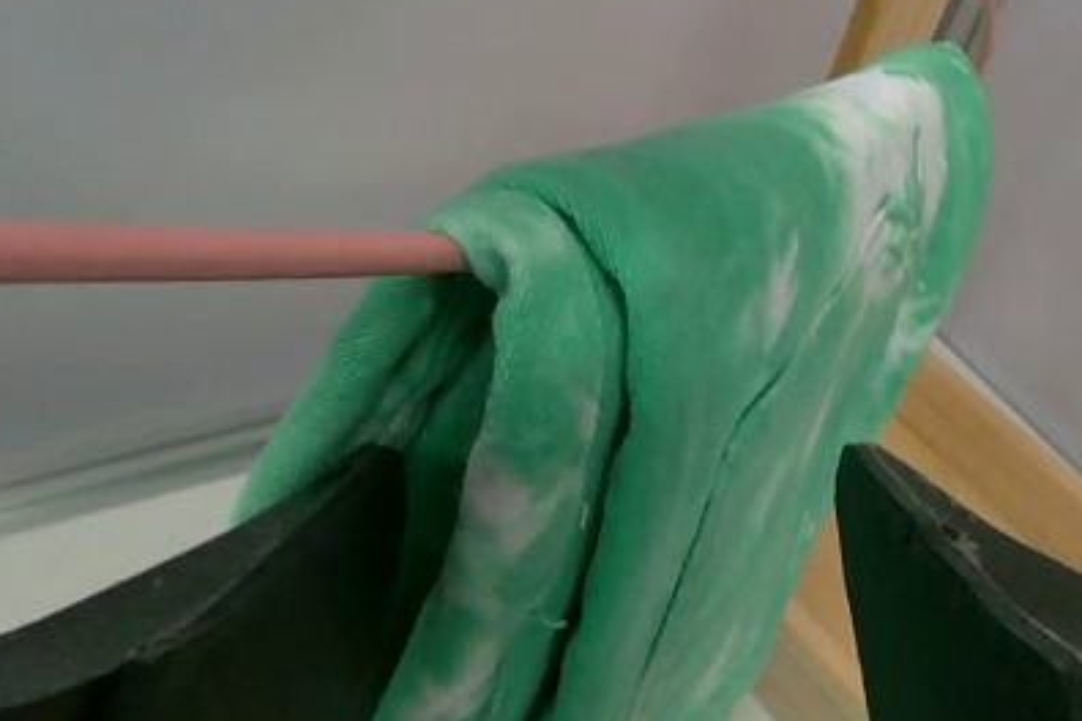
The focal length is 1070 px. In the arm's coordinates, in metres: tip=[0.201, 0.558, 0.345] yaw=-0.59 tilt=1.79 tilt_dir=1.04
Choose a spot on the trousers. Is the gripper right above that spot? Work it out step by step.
Trousers: pixel (646, 370)
Where the gripper would land: (618, 468)
Gap right in the image ~ -0.001 m
Gap up in the image ~ 0.000 m
Image right, in the arm's axes = (cos(yaw), sin(yaw)) = (cos(-0.59), sin(-0.59)) = (0.831, -0.556)
Image up, in the arm's axes = (-sin(yaw), cos(yaw)) = (0.556, 0.831)
Move = gap right * image right + gap up * image up = -0.001 * (0.831, -0.556) + 0.000 * (0.556, 0.831) = (-0.001, 0.001) m
Goal = tip + move = (0.201, 0.558) + (-0.001, 0.001) = (0.200, 0.559) m
Length of the move = sqrt((-0.001)**2 + 0.001**2) = 0.001 m
Lined up (within 0.02 m)? 0.001 < 0.02, so yes
